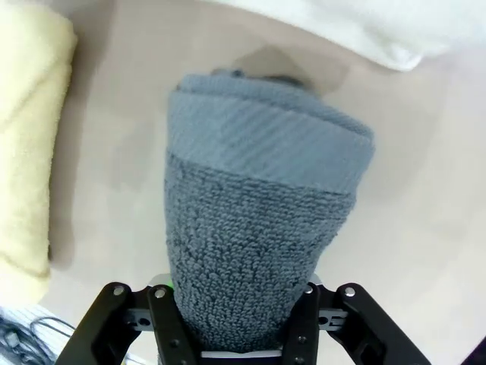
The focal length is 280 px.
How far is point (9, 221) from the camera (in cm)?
12.8
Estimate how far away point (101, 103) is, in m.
0.157
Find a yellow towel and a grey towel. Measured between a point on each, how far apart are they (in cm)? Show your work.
Yellow towel: at (38, 38), depth: about 10.2 cm
Grey towel: at (267, 163), depth: about 7.8 cm
Difference across the image: about 13.9 cm
Depth difference = 10.2 - 7.8 = 2.4 cm
Total distance = sqrt(difference across the image^2 + depth difference^2) = sqrt(13.9^2 + 2.4^2) = 14.1 cm
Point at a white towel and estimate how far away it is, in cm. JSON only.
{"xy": [393, 33], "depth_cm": 11.6}
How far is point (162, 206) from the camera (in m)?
0.174
